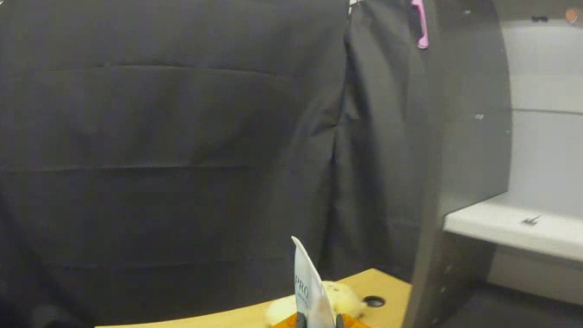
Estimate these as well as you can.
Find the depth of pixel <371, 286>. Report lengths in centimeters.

Estimated at 60.1 centimeters.

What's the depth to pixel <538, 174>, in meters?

It's about 0.322 meters away.

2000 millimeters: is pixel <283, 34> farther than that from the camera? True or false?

False.

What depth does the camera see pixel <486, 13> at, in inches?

Around 12.4 inches.

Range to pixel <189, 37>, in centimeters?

Depth: 87.6 centimeters.

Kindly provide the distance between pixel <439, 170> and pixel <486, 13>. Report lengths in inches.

About 14.1 inches, straight-line.

